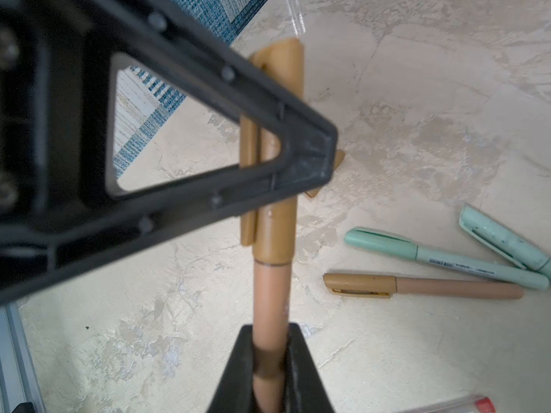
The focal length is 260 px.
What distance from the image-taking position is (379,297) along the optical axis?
219 mm

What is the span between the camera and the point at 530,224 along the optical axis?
207 mm

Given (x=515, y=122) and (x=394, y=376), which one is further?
(x=515, y=122)

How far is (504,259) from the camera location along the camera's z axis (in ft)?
0.671

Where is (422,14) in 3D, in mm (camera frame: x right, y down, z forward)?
(187, -231, 327)

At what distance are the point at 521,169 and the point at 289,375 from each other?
262 millimetres

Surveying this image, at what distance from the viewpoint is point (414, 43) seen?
313 mm

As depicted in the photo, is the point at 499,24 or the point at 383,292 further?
the point at 499,24

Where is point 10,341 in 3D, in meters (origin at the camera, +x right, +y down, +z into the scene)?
(-0.362, 0.172, 0.355)

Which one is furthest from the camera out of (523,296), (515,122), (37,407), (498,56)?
(37,407)

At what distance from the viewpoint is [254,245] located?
7.7 centimetres

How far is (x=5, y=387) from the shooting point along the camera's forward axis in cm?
32.6

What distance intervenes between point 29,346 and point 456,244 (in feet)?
1.657

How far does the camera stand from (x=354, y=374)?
209 millimetres

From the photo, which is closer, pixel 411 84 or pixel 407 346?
pixel 407 346

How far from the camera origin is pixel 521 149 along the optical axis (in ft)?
0.748

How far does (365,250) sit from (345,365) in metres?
0.089

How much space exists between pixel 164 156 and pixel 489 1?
1.498 ft

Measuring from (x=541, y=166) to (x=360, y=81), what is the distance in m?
0.190

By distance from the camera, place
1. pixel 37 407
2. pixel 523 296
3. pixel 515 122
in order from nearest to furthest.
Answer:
pixel 523 296
pixel 515 122
pixel 37 407

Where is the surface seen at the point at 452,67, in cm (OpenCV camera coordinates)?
(19.3, -14.2, 28.2)

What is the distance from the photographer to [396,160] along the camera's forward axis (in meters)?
0.263

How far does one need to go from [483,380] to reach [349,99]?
0.270 meters
